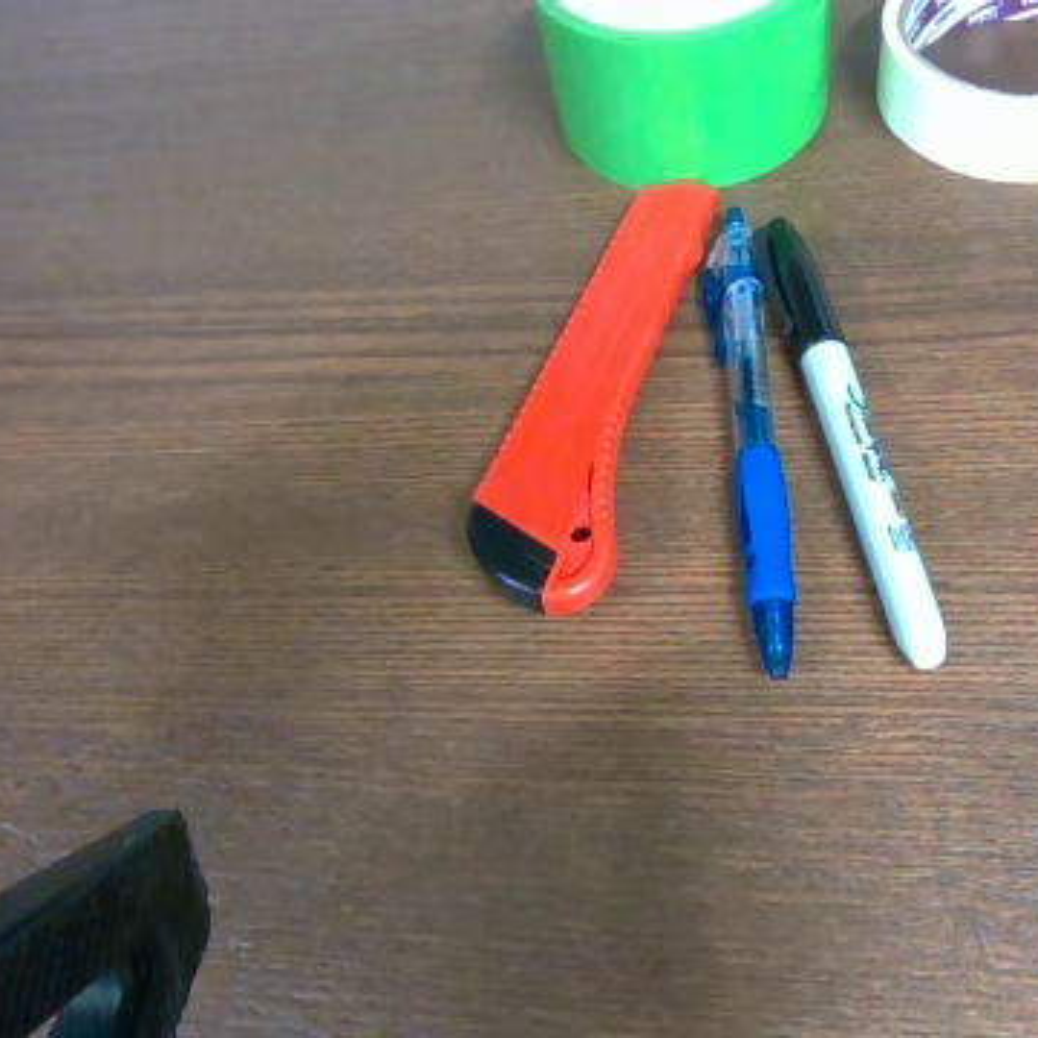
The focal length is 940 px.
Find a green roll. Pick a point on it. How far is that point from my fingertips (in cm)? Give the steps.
Where the fingertips would meet: pixel (652, 859), depth ≈ 9.5 cm
Green roll: pixel (693, 102), depth ≈ 26.7 cm
Ahead = object depth − fingertip depth = 26.7 − 9.5 = 17.2 cm
Right of the fingertips ≈ 1.1 cm
Down from the fingertips ≈ -15.3 cm
Straight-line distance = √(ahead² + right² + down²) = √(17.2² + 1.1² + (-15.3)²) = 23.0 cm
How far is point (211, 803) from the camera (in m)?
0.206
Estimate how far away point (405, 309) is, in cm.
27.9
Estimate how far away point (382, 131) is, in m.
0.328
